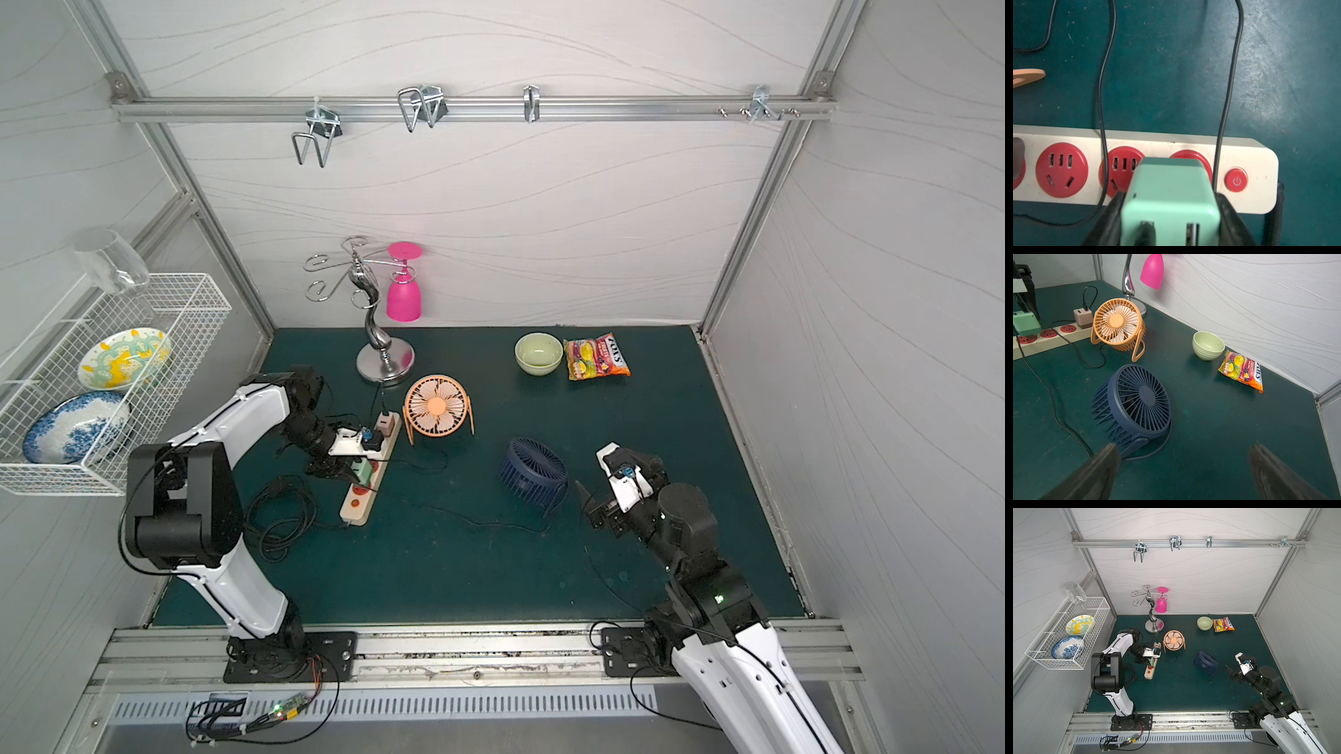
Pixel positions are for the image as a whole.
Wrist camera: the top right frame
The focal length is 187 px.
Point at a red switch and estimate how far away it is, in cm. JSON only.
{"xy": [1236, 181], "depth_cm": 13.0}
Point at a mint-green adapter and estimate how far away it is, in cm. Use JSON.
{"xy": [1170, 224], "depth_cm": 7.3}
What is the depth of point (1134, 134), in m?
0.149
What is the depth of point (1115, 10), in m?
0.158
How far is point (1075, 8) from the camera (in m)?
0.159
